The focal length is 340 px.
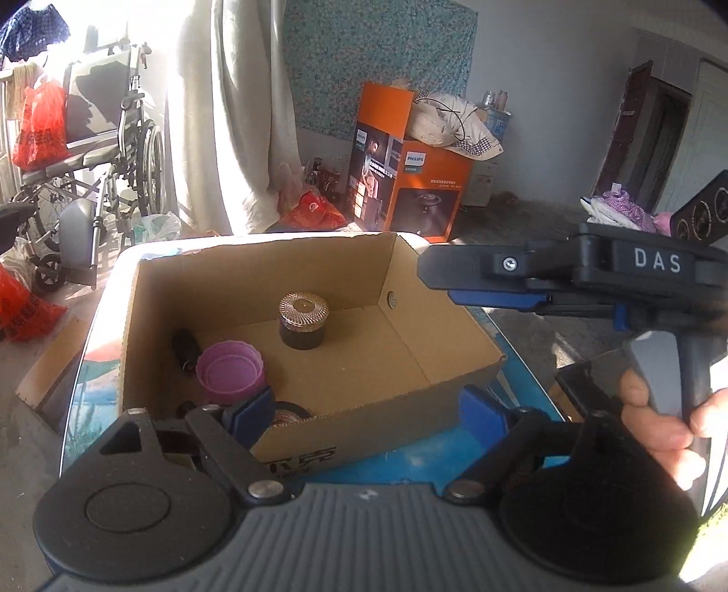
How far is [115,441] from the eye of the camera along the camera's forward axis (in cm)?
7.0

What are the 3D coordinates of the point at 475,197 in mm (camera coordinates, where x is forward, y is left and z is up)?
(2258, -783, 809)

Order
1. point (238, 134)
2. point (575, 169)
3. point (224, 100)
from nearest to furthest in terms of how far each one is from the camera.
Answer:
point (224, 100) < point (238, 134) < point (575, 169)

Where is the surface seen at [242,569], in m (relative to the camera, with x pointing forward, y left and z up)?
(0.039, 0.019, -0.040)

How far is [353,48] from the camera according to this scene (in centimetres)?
152.2

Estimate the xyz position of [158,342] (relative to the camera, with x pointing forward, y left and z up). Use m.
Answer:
(0.316, 0.224, -0.035)

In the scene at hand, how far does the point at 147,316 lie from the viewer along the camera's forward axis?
0.294m

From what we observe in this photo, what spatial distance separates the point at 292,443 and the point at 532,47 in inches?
114.20

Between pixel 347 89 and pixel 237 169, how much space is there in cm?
99.9

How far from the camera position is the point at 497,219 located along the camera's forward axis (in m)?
2.188

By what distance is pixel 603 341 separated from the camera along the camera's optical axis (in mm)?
1333

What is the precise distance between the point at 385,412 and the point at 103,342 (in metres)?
0.366

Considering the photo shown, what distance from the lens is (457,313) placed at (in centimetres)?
32.6

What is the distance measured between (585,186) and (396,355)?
11.870 feet

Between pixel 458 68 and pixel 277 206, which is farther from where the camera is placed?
pixel 458 68

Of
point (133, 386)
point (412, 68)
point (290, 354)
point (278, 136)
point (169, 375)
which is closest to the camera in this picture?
point (133, 386)

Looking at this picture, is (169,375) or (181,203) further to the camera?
(181,203)

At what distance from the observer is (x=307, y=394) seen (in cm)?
35.8

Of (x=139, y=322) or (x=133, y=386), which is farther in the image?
(x=139, y=322)

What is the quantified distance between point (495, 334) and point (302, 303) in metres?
0.294

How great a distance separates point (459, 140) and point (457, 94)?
91.9 cm

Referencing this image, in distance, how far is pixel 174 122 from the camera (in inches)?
37.99

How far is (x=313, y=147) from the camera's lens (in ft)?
6.088
